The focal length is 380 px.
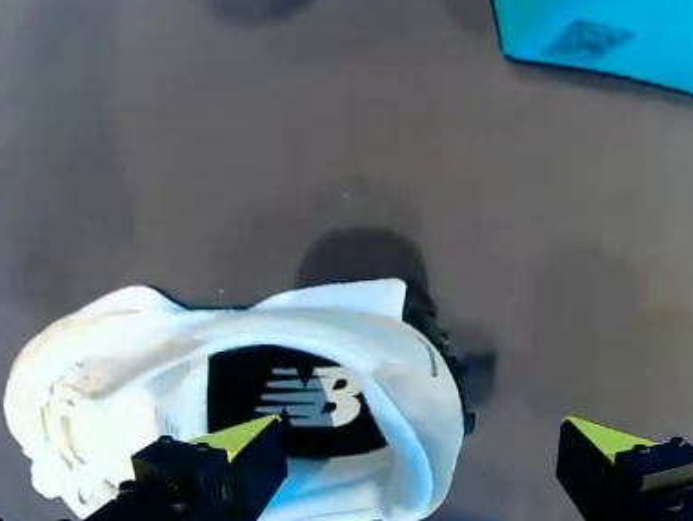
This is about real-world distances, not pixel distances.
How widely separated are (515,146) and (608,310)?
120 mm

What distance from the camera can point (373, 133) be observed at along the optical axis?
0.206 meters

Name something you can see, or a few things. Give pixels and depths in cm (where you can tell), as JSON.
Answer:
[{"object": "dark insole", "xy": [291, 396], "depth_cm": 16.6}, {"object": "shoe", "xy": [128, 381]}]

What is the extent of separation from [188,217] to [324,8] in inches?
5.98

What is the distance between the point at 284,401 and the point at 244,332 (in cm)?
5.8

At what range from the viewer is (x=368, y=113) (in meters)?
0.206

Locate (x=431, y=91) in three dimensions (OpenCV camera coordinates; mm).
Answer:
(46, -99, 204)

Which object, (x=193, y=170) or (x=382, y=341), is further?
(x=193, y=170)

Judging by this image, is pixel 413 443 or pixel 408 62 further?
pixel 408 62

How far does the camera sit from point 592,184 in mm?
199

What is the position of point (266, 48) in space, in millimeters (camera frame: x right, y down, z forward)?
(-55, -129, 208)

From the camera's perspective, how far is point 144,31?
0.213 m

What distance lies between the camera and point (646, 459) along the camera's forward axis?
54 millimetres

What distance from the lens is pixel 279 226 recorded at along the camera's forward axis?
20.9 centimetres

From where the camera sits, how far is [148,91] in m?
0.213

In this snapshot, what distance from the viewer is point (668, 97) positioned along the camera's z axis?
19.4cm

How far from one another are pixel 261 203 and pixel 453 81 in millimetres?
131
